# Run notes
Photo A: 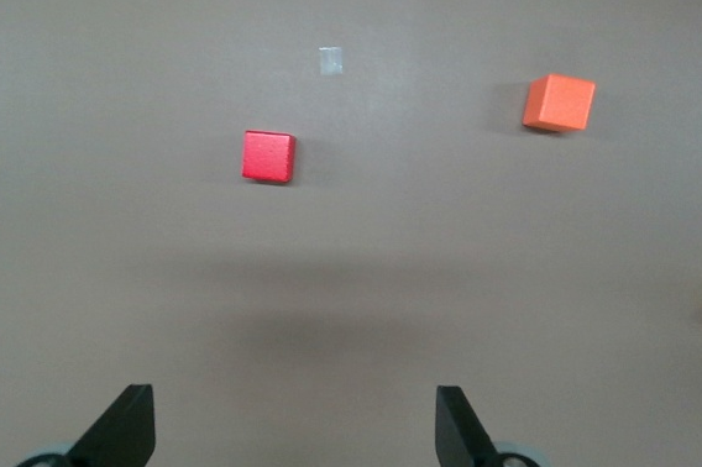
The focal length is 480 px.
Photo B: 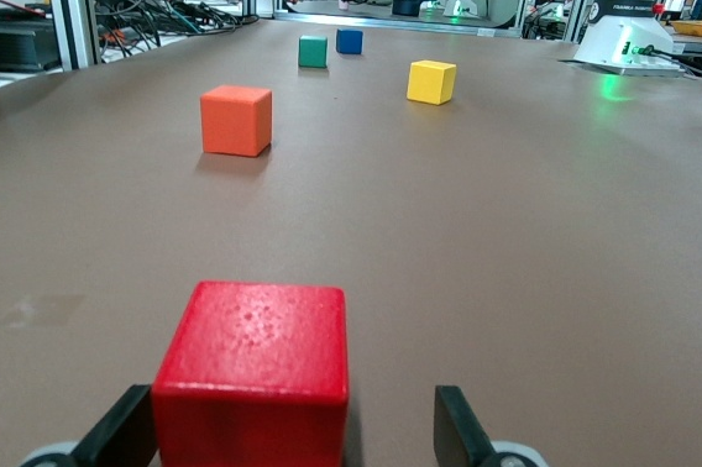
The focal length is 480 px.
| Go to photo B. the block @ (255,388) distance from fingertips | 0.047 m. |
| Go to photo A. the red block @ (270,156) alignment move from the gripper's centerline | Left by 0.049 m and up by 0.094 m. |
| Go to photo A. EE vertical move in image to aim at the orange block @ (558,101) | Up. |
